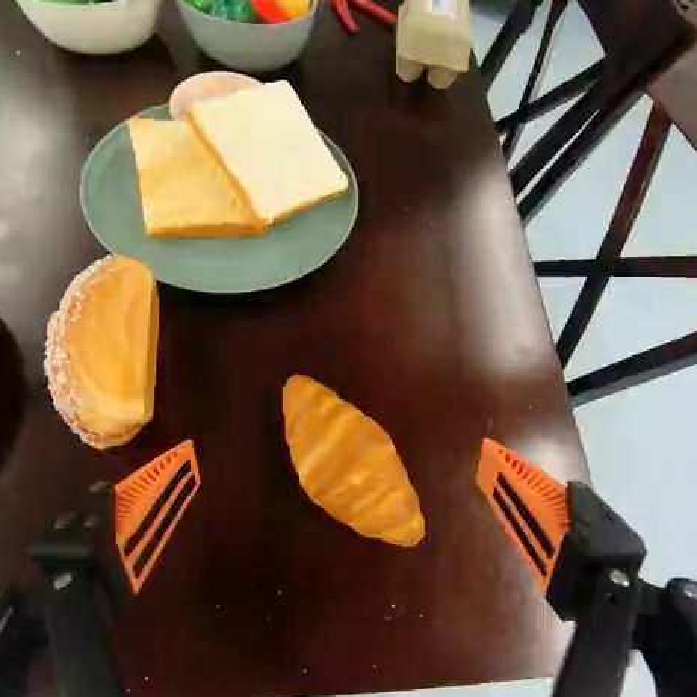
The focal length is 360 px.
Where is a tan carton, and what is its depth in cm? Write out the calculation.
Pixel: (433, 35)
Endpoints: (395, 44), (470, 44)
Span in pixels = 470 - 395 = 75 px
Actual span: about 9.2 cm
Distance from the camera = focal length * actual span / span in pixels = 360 * 9.2 / 75 = 44.2 cm
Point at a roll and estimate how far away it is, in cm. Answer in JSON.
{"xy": [105, 350], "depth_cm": 22.7}
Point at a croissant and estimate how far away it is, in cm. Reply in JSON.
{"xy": [351, 463], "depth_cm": 23.3}
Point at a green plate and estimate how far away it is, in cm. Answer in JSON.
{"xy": [201, 268], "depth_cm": 32.0}
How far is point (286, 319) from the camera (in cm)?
31.9
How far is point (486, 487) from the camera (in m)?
0.18
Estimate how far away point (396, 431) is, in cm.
29.3
